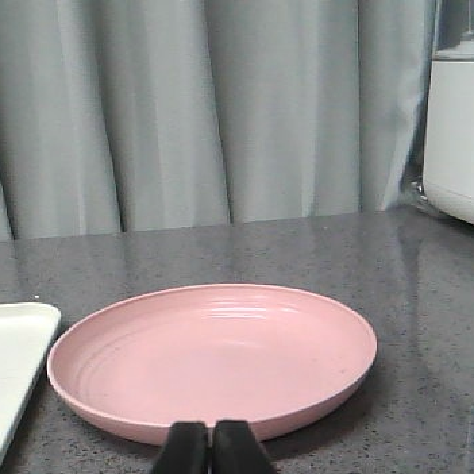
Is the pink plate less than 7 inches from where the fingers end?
no

